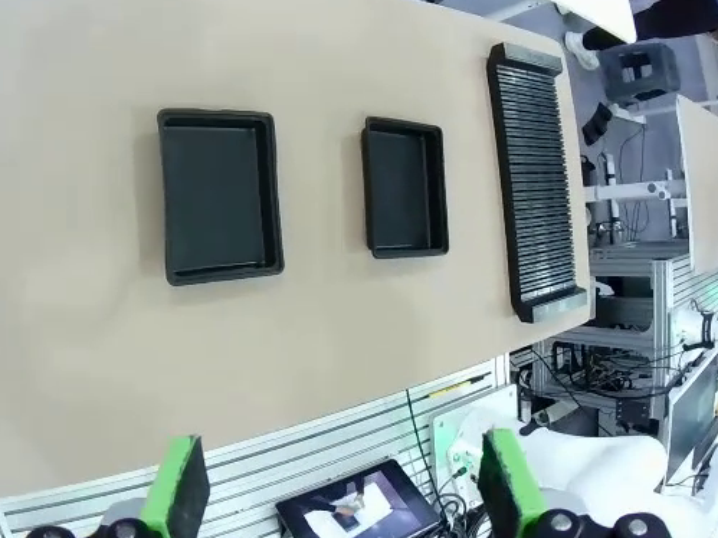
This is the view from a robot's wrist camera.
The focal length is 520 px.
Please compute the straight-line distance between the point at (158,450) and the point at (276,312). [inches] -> 8.7 inches.
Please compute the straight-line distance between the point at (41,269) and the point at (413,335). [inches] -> 20.0 inches.
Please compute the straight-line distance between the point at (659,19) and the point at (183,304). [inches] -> 109.9 inches.
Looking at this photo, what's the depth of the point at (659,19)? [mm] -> 2204 millimeters.
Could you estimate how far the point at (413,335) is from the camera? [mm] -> 754 millimeters.
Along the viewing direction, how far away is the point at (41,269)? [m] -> 0.469 meters.
